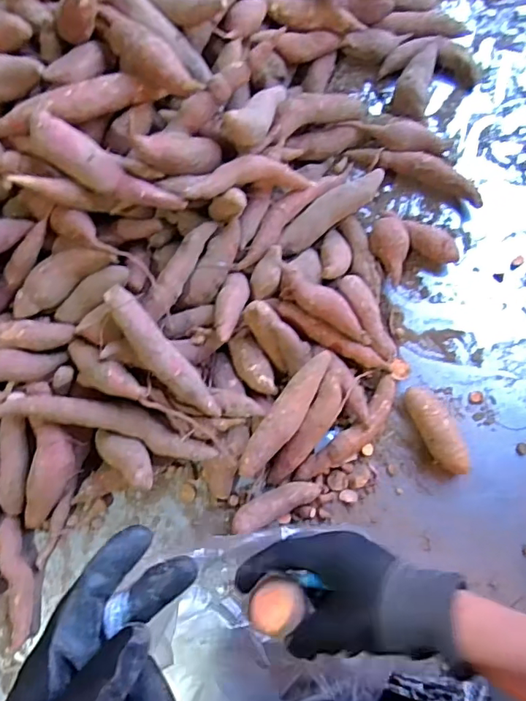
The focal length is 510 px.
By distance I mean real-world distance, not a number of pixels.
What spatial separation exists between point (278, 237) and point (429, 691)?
17.20 inches

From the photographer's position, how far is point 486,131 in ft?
1.983

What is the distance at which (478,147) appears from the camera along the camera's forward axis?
0.602 metres

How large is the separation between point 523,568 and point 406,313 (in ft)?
0.912

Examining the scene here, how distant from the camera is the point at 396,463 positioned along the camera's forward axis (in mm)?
523

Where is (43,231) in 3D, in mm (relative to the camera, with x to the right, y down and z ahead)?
(-205, -111, 473)

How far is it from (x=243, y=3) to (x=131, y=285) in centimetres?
31.9

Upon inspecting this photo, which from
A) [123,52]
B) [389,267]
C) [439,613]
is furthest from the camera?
[389,267]

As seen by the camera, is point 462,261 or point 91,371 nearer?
point 91,371

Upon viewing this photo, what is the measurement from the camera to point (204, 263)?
0.509 m

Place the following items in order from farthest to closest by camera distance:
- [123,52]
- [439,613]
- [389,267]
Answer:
[389,267], [123,52], [439,613]

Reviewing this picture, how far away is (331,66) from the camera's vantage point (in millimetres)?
604

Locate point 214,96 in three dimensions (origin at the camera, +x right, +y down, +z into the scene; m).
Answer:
(-0.047, -0.244, 0.488)

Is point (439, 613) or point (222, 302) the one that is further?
point (222, 302)

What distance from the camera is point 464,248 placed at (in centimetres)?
57.2

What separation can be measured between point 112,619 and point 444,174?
0.535m

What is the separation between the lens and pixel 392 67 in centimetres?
61.3

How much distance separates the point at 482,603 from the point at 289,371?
0.270 m

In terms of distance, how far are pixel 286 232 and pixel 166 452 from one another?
0.861 ft

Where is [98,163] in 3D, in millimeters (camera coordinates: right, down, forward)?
(-143, -163, 442)

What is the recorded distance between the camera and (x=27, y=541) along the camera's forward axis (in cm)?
51.7

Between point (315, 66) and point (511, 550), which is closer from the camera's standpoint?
point (511, 550)

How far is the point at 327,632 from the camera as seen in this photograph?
35.0cm
